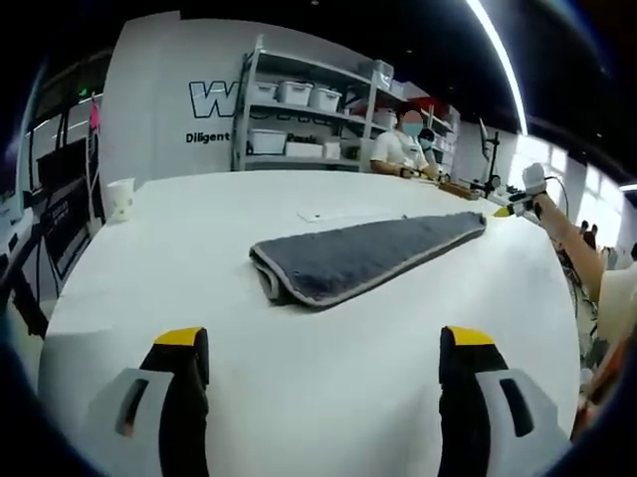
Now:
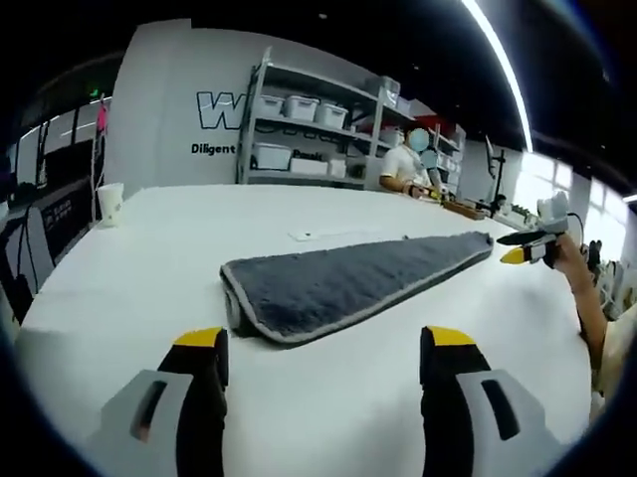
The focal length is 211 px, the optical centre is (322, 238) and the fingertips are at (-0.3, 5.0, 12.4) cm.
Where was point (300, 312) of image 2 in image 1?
[327, 281]
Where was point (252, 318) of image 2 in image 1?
[289, 287]
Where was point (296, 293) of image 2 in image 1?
[321, 266]
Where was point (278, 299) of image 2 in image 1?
[307, 271]
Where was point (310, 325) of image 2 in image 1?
[336, 291]
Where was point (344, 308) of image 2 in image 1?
[361, 277]
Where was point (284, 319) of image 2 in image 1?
[316, 287]
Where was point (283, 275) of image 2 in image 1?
[307, 252]
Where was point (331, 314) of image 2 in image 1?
[352, 282]
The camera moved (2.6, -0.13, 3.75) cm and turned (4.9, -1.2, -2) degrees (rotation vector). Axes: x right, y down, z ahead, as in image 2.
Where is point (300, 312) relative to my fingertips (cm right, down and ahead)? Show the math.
Match in image 1: (327, 281)
Lens distortion: small
Without the rotation = (327, 281) rotated by (-4.9, 1.2, 2) degrees = (330, 300)
Parallax in x = 330 - 300 = 30 px
Pixels from centre = 330 - 322 = 8 px
Depth = (focal length · move right - pixels from centre · move ahead) / parallax = (211 · 2.6 - 8 · 3.75) / 30 = (548.6 - 30) / 30 = 518.6 / 30 = 17.3 cm
Right of the camera ≈ -1.9 cm
Down from the camera ≈ 6.4 cm
Offset = (right, down, depth) - fingertips = (-1.9, 6.4, 17.3) - (-0.3, 5.0, 12.4) = (-1.6, 1.4, 4.9) cm
Between the fingers? no
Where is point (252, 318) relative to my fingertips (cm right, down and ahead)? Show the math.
Match in image 1: (289, 287)
Lens distortion: too large to triangulate
Estimated depth ≈ 15.3 cm
Right of the camera ≈ -5.6 cm
Down from the camera ≈ 6.4 cm
Offset = (right, down, depth) - fingertips = (-5.6, 6.4, 15.3) - (-0.3, 5.0, 12.4) = (-5.3, 1.4, 2.9) cm
Between the fingers? no
